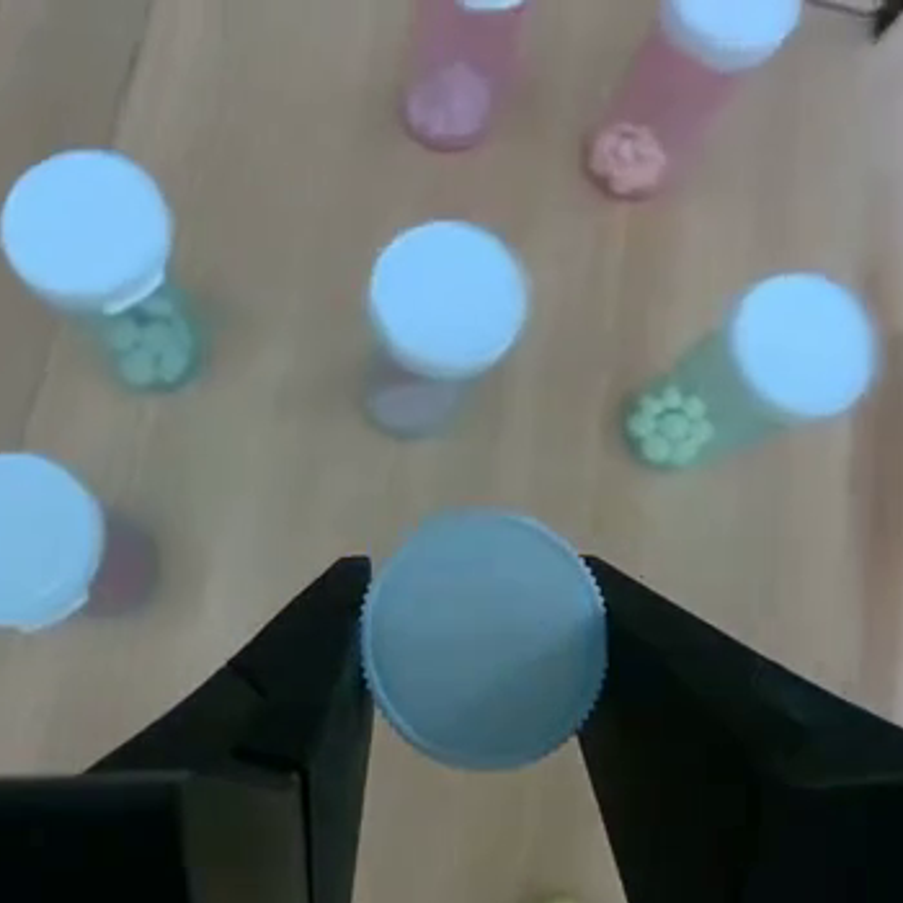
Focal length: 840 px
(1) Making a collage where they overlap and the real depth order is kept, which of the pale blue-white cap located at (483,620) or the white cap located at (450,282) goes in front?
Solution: the pale blue-white cap
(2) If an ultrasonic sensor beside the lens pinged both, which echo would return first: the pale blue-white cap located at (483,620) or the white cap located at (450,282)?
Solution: the pale blue-white cap
